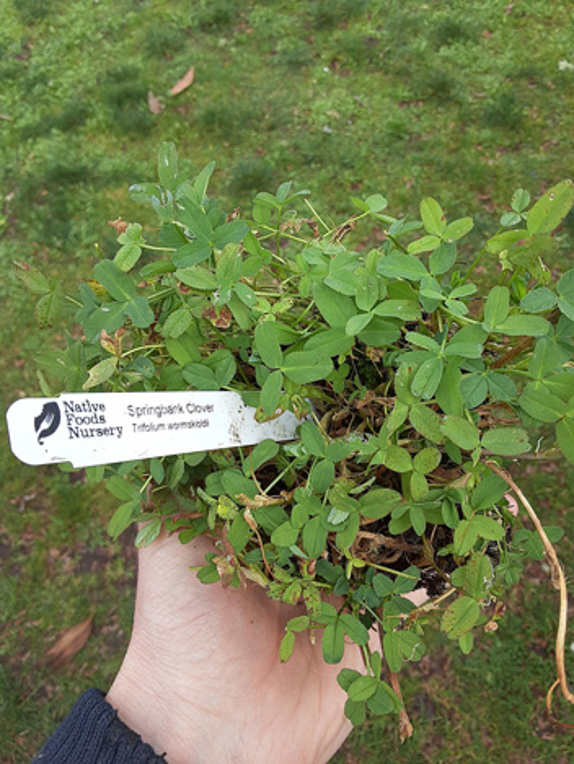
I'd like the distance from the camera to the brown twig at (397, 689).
about 359 mm
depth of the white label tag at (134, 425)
about 308 mm
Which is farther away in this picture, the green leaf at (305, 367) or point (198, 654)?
point (198, 654)
